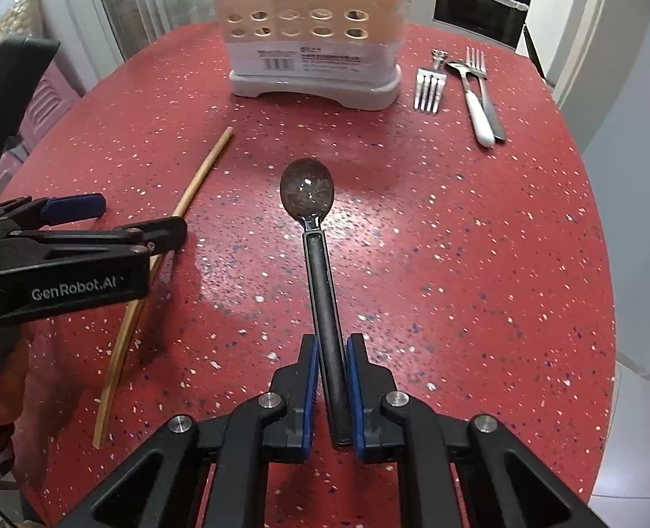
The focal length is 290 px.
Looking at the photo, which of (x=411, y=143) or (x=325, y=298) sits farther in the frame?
(x=411, y=143)

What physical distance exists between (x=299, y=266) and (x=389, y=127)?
0.433ft

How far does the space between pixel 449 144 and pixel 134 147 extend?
27.3 centimetres

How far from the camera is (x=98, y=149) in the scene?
0.225 meters

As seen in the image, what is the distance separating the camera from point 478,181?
6.84 inches

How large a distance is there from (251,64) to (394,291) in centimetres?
22.1

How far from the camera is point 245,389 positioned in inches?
4.78

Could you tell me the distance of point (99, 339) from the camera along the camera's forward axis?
0.132 meters

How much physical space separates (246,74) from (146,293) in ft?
0.715

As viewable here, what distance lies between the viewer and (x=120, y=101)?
27.9cm

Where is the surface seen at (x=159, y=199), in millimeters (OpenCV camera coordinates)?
(-117, -46, 179)

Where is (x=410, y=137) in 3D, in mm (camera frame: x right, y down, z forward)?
(63, -94, 195)

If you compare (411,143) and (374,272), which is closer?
(374,272)

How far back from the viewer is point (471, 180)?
17.4 cm

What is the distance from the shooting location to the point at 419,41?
310 millimetres

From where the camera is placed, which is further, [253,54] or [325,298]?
[253,54]

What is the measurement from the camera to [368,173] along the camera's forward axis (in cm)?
17.8

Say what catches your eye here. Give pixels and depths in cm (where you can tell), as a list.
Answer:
- dark spoon (308,189): 15.7 cm
- white-handled utensil (478,117): 19.4 cm
- beige perforated utensil holder (309,17)
- metal fork (429,84): 21.3 cm
- red speckled table (457,255): 14.8 cm
